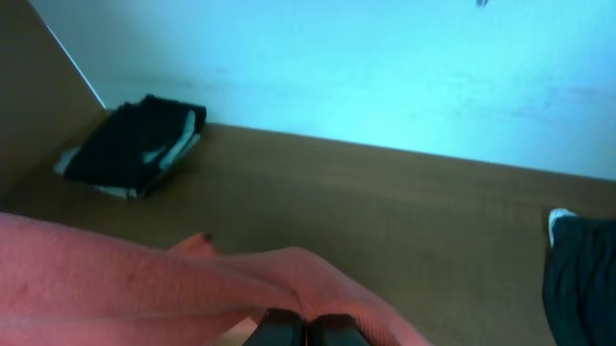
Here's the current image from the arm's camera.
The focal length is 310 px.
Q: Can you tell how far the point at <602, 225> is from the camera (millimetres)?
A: 547 mm from the camera.
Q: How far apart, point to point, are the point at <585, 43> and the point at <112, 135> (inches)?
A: Just about 39.9 in.
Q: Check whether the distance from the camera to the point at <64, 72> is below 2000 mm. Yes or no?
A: Yes
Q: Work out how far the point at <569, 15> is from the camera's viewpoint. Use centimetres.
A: It's roughly 45.7 cm from the lens.
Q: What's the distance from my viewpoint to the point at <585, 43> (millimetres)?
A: Looks like 476 mm.
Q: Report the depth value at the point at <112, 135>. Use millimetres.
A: 826 mm or so.
